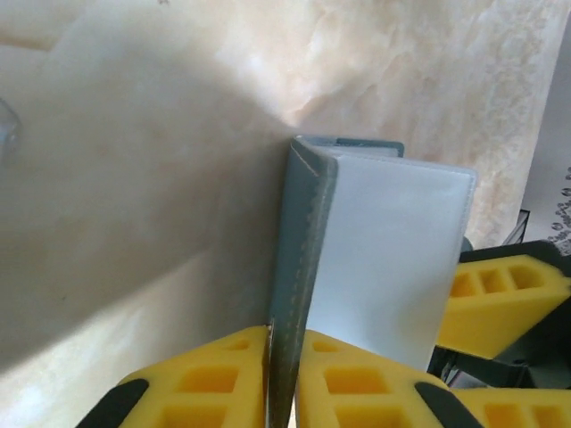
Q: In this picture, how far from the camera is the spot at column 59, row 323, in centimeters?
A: 9.1 cm, roughly.
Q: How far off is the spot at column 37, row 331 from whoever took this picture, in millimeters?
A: The camera is 88 mm from the spot at column 37, row 331.
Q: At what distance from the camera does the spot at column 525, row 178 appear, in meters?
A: Depth: 0.490 m.
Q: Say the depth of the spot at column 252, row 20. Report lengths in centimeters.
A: Roughly 10.9 cm.
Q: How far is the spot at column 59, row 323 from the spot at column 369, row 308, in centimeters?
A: Somewhere around 9.5 cm.
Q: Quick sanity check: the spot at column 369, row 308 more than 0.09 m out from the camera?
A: yes
